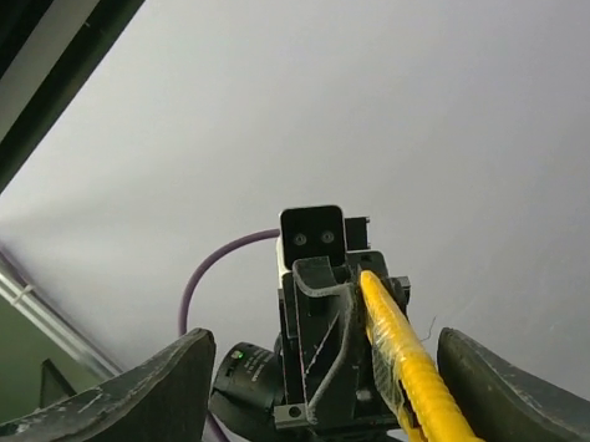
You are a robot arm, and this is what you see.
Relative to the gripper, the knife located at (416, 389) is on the right.
